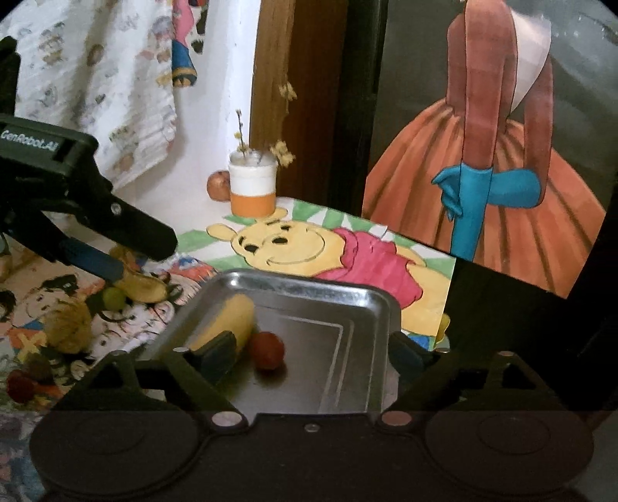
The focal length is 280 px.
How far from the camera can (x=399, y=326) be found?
0.791 ft

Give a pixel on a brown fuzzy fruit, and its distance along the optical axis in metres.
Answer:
(70, 328), 0.176 metres

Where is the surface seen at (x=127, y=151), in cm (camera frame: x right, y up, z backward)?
(-27.7, 17.3, -34.6)

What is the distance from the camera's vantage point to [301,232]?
0.432 metres

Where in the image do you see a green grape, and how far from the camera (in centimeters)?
(114, 297), 24.8 centimeters

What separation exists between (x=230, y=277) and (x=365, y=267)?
16.8 cm

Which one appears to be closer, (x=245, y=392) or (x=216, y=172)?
(x=245, y=392)

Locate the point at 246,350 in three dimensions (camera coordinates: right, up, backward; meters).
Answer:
(-0.054, -0.069, -0.229)

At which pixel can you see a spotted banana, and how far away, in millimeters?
(143, 288), 258 millimeters

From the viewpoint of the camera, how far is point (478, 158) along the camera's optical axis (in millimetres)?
499

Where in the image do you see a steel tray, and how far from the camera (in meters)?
(308, 284), 0.296 meters

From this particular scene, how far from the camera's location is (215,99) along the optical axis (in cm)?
47.8

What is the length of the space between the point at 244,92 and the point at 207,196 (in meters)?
0.223

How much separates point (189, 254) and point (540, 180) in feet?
2.158

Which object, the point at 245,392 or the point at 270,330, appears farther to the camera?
the point at 270,330

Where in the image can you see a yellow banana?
[232, 324]

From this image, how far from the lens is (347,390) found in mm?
201

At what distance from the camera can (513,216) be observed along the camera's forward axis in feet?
1.661

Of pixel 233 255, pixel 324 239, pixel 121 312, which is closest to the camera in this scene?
pixel 121 312

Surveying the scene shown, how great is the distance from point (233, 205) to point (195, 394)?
1.434ft

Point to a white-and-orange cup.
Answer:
(253, 185)

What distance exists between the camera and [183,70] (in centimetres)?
38.3

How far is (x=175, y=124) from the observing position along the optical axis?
430mm
